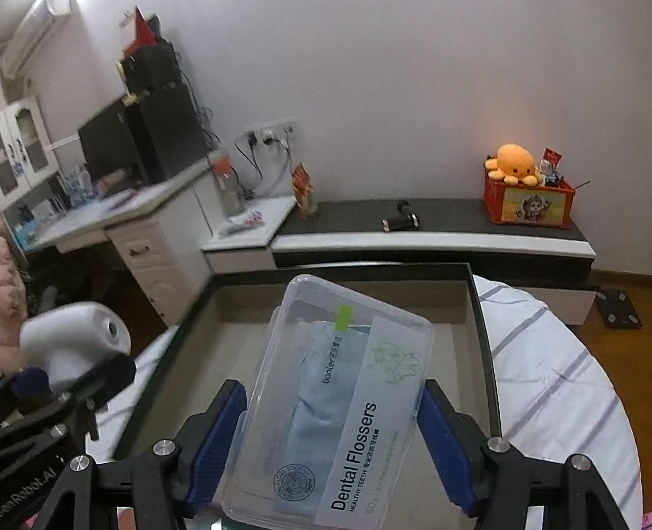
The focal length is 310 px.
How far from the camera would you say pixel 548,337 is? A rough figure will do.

24 centimeters

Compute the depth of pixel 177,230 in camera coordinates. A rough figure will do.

105 centimeters

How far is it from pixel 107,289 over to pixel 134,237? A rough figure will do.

144 centimeters

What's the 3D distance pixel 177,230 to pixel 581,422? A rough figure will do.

119 centimeters

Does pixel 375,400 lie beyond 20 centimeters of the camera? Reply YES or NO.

NO

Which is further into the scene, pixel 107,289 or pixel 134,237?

Pixel 107,289

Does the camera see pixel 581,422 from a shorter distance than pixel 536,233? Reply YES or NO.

YES

